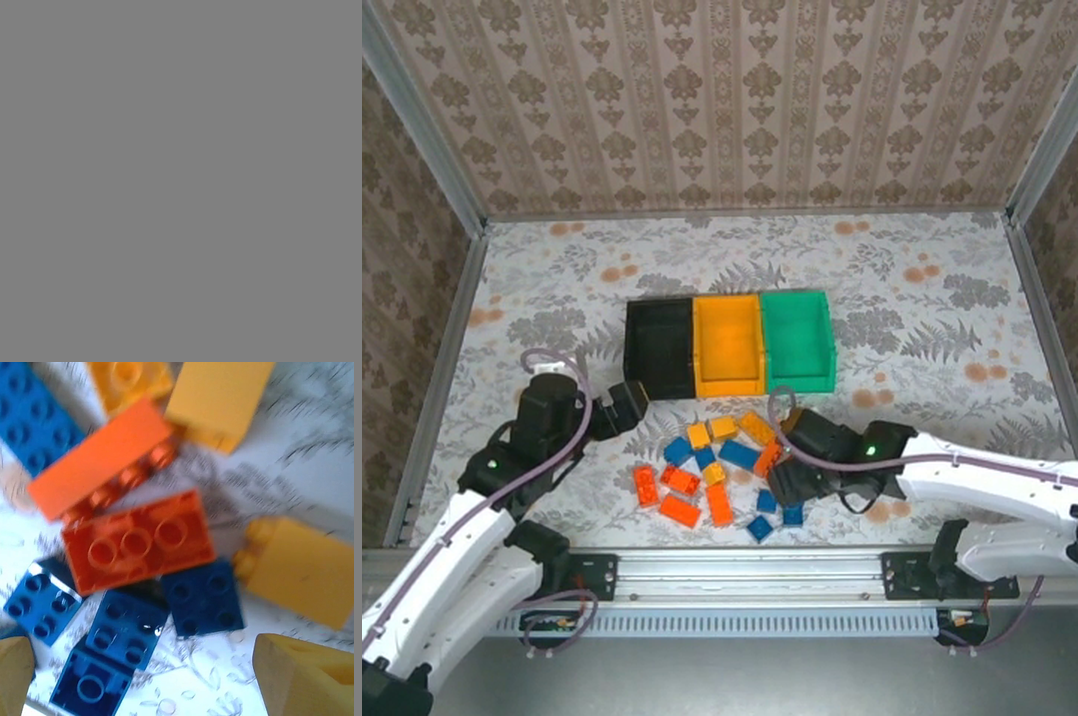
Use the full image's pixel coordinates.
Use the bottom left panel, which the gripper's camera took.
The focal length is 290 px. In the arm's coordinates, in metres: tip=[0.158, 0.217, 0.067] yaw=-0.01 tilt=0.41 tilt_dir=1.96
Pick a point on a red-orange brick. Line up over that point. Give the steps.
Red-orange brick: pixel (137, 540)
Where the gripper would land: (155, 611)
Gap right in the image ≈ -0.008 m
Gap up in the image ≈ 0.033 m
Image right, in the arm's axes = (cos(yaw), sin(yaw)) = (cos(-0.01), sin(-0.01)) = (1.000, -0.010)
Image up, in the arm's axes = (-sin(yaw), cos(yaw)) = (0.010, 1.000)
Move = gap right * image right + gap up * image up = -0.008 * (1.000, -0.010) + 0.033 * (0.010, 1.000) = (-0.008, 0.033) m
New position = tip + move = (0.158, 0.217) + (-0.008, 0.033) = (0.150, 0.250) m
Distance to move = sqrt((-0.008)^2 + 0.033^2) = 0.034 m
Lined up already (within 0.02 m)? 0.034 >= 0.02, so no
